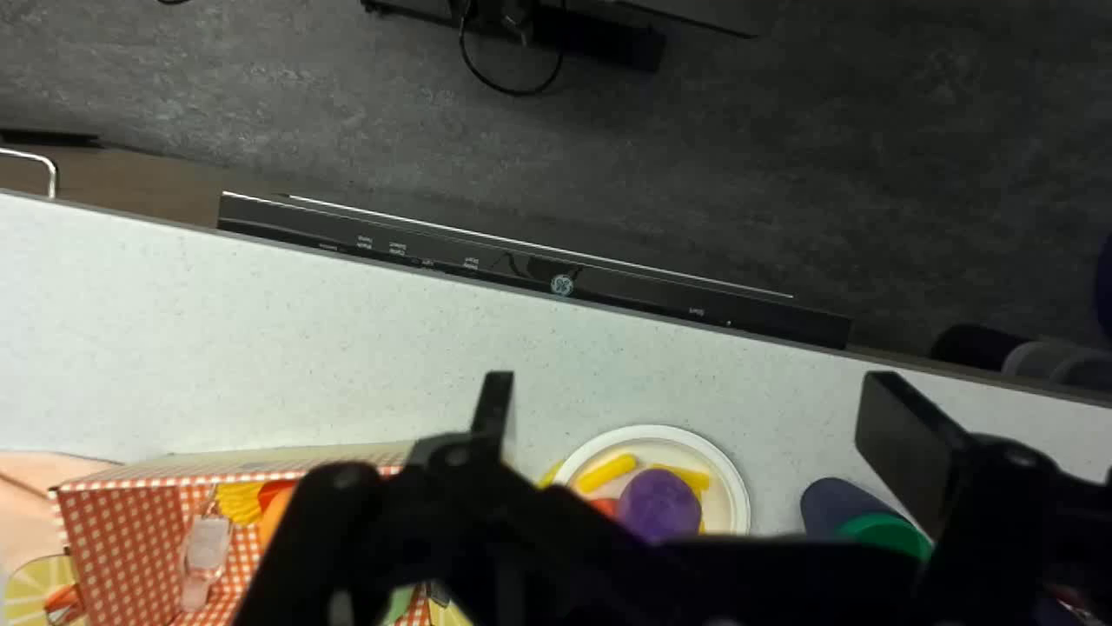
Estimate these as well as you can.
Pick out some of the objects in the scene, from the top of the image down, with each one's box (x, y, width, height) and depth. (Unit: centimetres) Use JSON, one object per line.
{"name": "white plate", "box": [553, 425, 197, 110], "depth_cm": 55.2}
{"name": "red checkered box", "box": [52, 442, 376, 184], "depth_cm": 50.4}
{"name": "yellow toy french fry", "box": [573, 454, 64, 40], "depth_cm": 54.8}
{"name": "yellow toy french fry", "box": [652, 463, 59, 31], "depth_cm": 54.6}
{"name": "purple toy fruit", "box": [617, 469, 85, 74], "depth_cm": 47.6}
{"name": "clear plastic bottle", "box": [181, 489, 52, 123], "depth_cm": 55.4}

